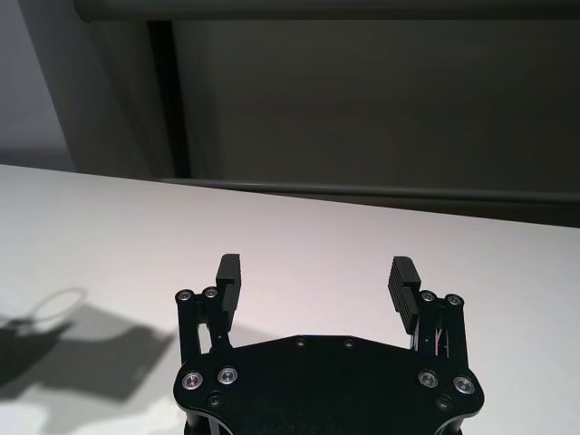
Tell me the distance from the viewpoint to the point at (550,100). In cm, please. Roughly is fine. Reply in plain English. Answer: Relative to the camera, the point at (550,100) sits at a depth of 80 cm.
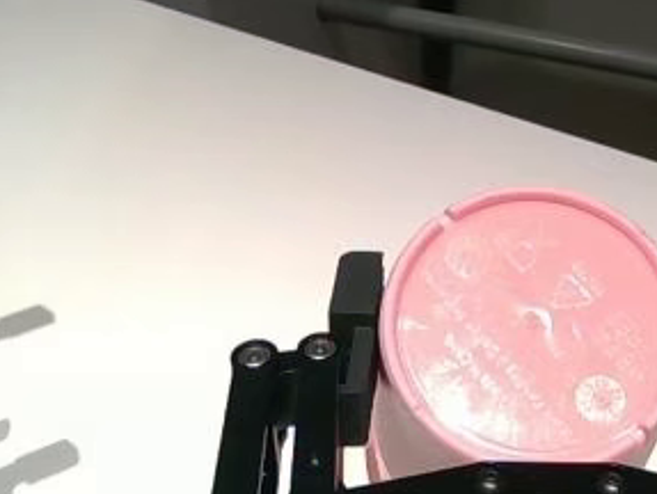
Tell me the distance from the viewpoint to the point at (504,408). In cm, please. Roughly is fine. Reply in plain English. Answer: Relative to the camera, the point at (504,408) sits at a depth of 15 cm.
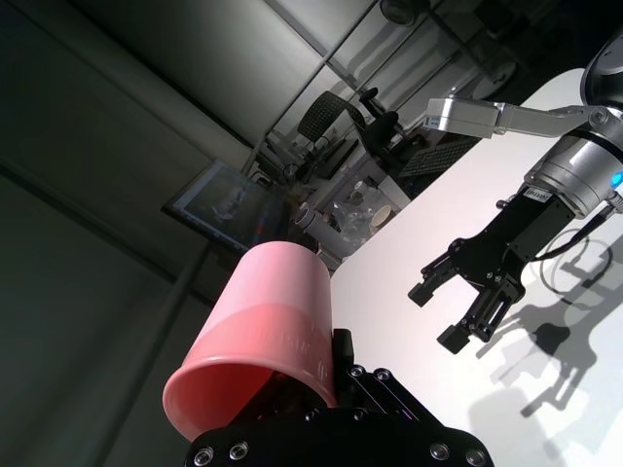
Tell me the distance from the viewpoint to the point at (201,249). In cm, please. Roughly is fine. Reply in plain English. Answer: Relative to the camera, the point at (201,249) sits at a depth of 131 cm.
